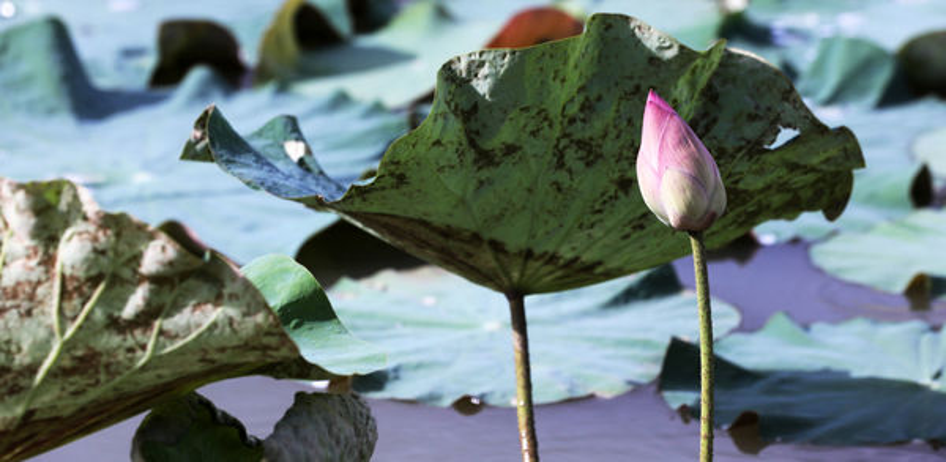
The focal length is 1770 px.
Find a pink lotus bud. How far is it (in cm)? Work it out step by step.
Location: (677, 171)
Endpoints: (648, 95), (699, 231)
Apparent span = √((699 − 648)² + (231 − 95)²) = 145 px
Real span ≈ 9.5 cm
Depth = focal length × real span / apparent span = 1770 × 9.5 / 145 = 116.0 cm
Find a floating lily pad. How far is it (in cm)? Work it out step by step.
Location: (565, 156)
Endpoints: (191, 147), (853, 137)
Apparent span = √((853 − 191)² + (147 − 137)²) = 662 px
Real span ≈ 52.3 cm
Depth = focal length × real span / apparent span = 1770 × 52.3 / 662 = 139.8 cm
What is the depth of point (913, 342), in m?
1.72
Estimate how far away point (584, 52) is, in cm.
136.7
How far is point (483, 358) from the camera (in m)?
1.73
